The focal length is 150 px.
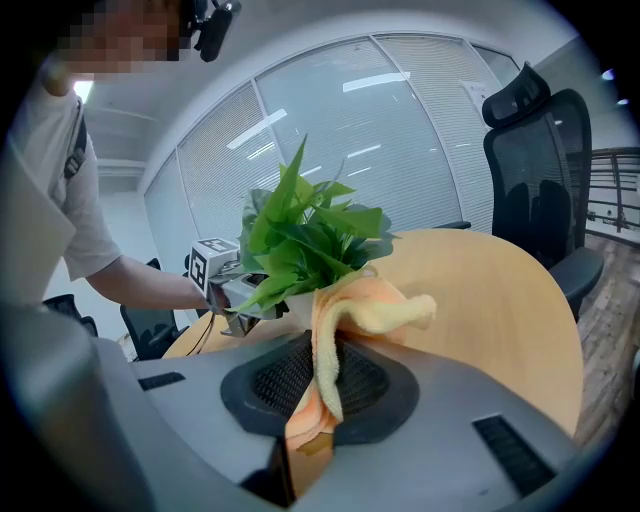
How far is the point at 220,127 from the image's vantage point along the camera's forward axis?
1001 millimetres

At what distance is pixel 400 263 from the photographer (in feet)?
1.184

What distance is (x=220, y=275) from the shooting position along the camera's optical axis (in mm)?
188

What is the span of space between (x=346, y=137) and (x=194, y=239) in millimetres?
1717

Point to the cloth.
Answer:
[345,330]

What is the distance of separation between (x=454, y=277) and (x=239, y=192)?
1403mm

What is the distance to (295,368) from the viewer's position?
0.079 meters

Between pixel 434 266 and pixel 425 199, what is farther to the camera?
pixel 425 199

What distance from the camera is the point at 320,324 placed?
9.9 centimetres

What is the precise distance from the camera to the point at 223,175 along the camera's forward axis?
3.631 feet

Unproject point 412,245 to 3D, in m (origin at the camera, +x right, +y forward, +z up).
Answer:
(0.296, 0.449, 0.030)

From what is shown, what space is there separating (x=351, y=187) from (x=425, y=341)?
99.8 centimetres

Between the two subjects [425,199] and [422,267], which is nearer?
[422,267]

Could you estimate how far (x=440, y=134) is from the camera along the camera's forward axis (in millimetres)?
740

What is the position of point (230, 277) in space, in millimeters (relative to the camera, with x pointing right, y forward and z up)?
(-124, 187, -31)

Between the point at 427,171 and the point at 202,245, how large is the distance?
125.3 centimetres

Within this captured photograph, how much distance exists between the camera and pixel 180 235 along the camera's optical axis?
1.366 meters

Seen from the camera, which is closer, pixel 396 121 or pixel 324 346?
pixel 324 346
